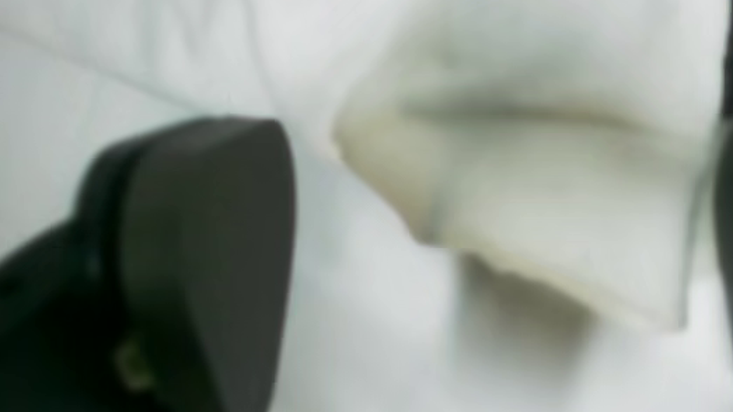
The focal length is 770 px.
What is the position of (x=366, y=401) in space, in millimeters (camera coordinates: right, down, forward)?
(1, 42, 167)

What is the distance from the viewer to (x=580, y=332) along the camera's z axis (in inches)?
5.25

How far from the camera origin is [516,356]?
142mm

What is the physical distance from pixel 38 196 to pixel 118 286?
0.20m

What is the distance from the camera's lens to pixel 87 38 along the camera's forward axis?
233 millimetres

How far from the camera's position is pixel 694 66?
0.10m

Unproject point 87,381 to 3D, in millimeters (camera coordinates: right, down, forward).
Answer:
(-26, 17, 79)

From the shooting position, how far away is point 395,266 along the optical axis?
0.532 ft

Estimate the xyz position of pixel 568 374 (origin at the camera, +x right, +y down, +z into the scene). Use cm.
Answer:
(3.7, 3.1, 13.5)

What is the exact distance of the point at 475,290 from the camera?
0.15 metres

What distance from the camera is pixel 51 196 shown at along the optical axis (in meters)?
0.25

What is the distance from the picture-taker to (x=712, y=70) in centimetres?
9.9

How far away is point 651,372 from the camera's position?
0.12 meters

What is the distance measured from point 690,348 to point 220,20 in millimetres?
131
